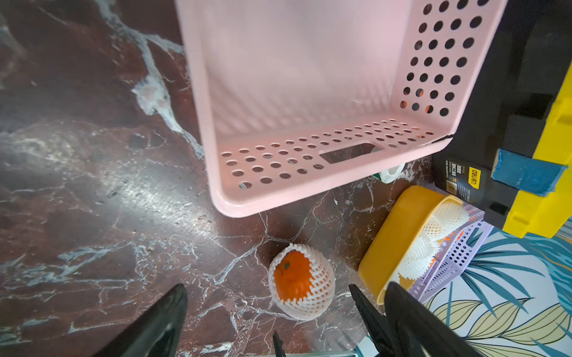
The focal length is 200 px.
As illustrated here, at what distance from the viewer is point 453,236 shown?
1.419 feet

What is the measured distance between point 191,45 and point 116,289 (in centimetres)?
22.0

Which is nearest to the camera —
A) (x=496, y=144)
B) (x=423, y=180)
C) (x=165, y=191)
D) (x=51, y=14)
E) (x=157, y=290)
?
(x=51, y=14)

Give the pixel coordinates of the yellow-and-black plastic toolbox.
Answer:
(541,210)

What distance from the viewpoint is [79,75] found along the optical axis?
12.1 cm

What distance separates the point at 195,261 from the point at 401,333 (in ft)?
0.663

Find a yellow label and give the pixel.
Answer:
[474,181]

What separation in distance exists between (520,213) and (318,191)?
37.2 cm

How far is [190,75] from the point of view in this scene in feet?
0.263

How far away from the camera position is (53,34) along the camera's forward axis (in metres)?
0.110

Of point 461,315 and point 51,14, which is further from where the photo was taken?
point 461,315

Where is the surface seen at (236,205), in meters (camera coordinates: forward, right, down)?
(0.115, -0.028, 0.015)

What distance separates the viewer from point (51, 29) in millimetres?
109

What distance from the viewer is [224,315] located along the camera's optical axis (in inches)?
11.07

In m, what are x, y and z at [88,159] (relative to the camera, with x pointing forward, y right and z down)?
(0.139, -0.138, -0.012)

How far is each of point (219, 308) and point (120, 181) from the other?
0.665 ft

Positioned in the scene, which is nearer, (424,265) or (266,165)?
(266,165)

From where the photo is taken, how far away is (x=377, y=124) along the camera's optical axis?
0.238 metres

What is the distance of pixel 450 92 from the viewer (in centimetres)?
20.8
